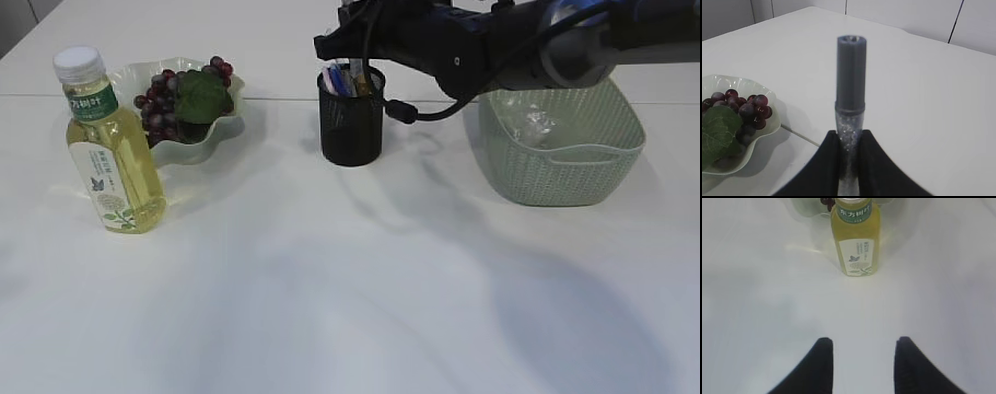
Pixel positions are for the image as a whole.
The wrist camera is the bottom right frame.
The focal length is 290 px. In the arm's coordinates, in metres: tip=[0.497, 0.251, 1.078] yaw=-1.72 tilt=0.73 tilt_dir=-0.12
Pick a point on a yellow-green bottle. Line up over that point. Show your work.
Yellow-green bottle: at (854, 224)
Spot straight below the gripper: (866, 382)
Error right in the picture ≈ -0.013 m
Error up in the picture ≈ 0.167 m
Picture right, in the arm's axes = (cos(yaw), sin(yaw)) = (cos(-1.72), sin(-1.72)) = (-0.149, -0.989)
Picture up, in the arm's axes = (-sin(yaw), cos(yaw)) = (0.989, -0.149)
Move = error right * picture right + error up * picture up = -0.013 * (-0.149, -0.989) + 0.167 * (0.989, -0.149) = (0.167, -0.012) m
Goal = tip + move = (0.497, 0.251) + (0.167, -0.012) = (0.664, 0.239) m
Distance to move = sqrt(0.167^2 + (-0.012)^2) = 0.167 m
Lined up before moving (within 0.02 m)? 0.167 >= 0.02, so no
